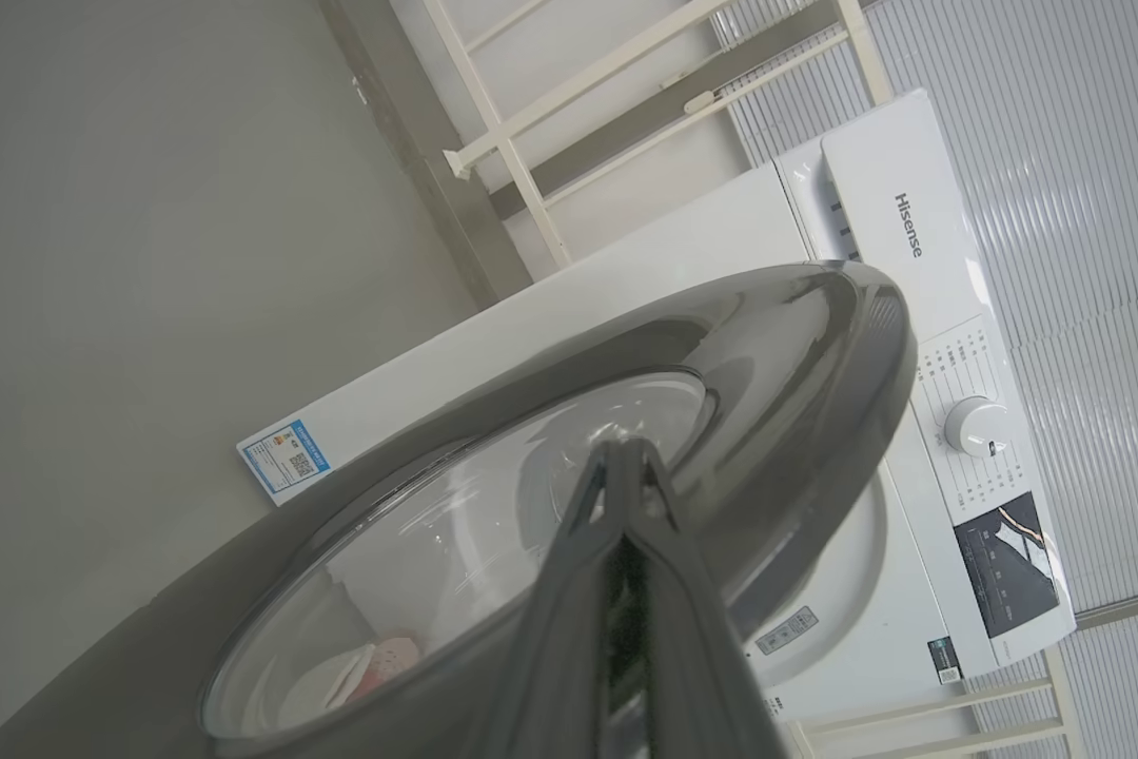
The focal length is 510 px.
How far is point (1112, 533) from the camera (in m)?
1.31
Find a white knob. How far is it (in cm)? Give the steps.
Location: (977, 420)
Edges: (944, 426), (1007, 426)
Apparent size = 1007 − 944 = 63 px
Real size ≈ 5.4 cm
Distance = focal length × real size ÷ apparent size = 510 × 5.4 ÷ 63 = 43.7 cm
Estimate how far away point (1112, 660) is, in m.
1.37
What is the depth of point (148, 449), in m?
0.53
